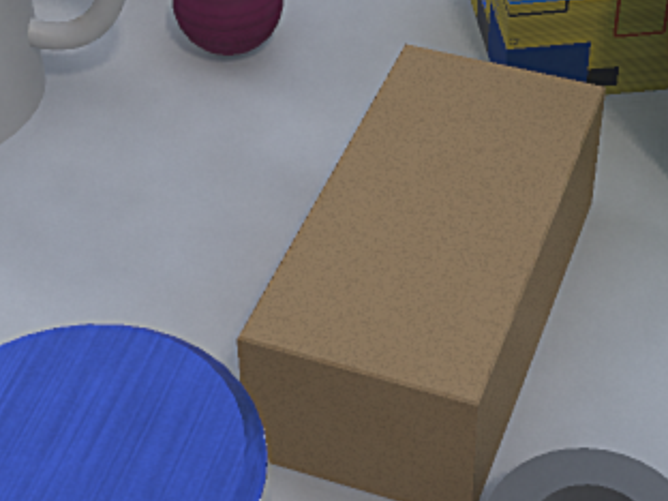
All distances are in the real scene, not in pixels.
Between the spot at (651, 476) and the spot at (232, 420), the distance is 14.6 centimeters.
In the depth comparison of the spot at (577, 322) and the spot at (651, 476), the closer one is the spot at (651, 476).
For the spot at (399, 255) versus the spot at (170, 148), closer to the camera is the spot at (399, 255).
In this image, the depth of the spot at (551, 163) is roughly 45.5 centimeters.
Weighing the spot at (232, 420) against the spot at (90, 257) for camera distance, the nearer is the spot at (232, 420).
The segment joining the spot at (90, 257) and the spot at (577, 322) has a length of 15.3 centimeters.
